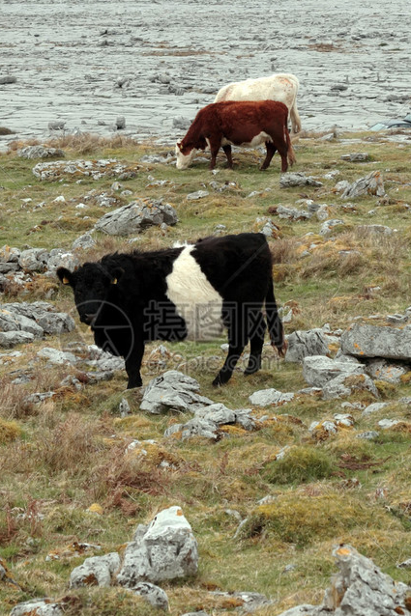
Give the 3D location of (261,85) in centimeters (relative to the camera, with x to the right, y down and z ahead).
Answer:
(145, -580, 2797)

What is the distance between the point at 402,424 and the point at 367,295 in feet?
18.2

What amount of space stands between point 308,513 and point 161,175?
1771 cm

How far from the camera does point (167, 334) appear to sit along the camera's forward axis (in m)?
14.5

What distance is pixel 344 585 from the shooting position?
7.20 meters

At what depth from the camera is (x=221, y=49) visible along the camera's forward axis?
45885 millimetres

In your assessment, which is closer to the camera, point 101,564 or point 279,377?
point 101,564

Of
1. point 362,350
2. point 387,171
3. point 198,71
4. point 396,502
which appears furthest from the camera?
point 198,71

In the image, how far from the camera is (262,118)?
26455 millimetres

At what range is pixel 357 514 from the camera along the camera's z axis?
381 inches

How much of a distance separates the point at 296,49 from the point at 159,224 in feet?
86.7

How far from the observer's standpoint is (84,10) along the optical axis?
59.4 m

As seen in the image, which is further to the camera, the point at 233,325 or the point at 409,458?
the point at 233,325

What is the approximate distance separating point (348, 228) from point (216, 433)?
9612mm

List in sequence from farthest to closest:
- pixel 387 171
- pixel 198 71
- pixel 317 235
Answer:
pixel 198 71 > pixel 387 171 > pixel 317 235

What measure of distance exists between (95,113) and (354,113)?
859cm

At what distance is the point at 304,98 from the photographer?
37323 millimetres

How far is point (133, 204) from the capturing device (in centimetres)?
2190

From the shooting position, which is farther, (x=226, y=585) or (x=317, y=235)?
(x=317, y=235)

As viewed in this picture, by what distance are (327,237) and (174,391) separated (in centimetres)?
794

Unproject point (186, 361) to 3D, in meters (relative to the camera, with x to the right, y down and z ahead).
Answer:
(-0.28, 0.77, 15.28)

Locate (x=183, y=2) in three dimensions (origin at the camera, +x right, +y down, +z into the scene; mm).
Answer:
(-1301, -17700, 62157)

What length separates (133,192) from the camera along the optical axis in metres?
24.9
